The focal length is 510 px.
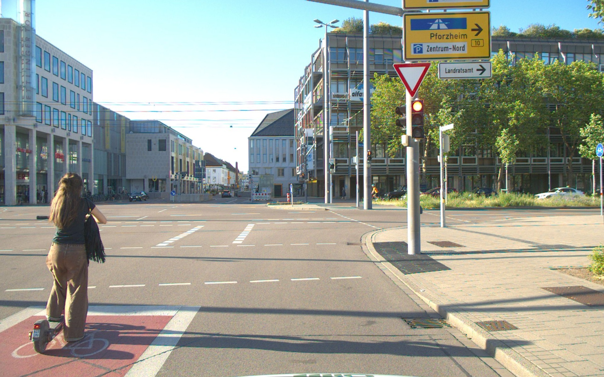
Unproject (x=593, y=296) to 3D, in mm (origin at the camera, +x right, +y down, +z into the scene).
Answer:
(3716, 1372, 6585)

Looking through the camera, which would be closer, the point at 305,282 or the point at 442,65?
the point at 305,282

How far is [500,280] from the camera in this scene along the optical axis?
313 inches

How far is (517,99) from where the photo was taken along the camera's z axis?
5868cm

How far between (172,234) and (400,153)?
5536 cm

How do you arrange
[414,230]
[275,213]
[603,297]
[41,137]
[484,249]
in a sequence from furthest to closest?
[41,137], [275,213], [414,230], [484,249], [603,297]

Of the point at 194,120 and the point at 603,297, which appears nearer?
the point at 603,297

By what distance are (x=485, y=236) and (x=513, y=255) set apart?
417cm

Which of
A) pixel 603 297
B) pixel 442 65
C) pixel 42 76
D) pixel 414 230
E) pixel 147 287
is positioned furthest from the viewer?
pixel 42 76

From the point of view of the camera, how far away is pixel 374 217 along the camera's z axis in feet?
77.9

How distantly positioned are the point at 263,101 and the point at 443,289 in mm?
27791

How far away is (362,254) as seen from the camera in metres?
11.5

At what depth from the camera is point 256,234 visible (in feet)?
51.8

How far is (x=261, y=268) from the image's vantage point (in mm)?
9388

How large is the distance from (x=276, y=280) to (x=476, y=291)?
121 inches

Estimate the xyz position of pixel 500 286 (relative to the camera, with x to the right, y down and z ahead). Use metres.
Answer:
(2.83, 1.41, 7.42)

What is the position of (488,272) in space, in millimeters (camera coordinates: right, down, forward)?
(3085, 1405, 8628)

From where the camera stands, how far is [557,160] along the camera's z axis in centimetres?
7062

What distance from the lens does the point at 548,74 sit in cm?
5815

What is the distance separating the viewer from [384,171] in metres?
66.5

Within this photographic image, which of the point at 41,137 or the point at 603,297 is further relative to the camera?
the point at 41,137

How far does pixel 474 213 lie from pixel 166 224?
15.3 meters

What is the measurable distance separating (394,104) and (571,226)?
41.0 metres
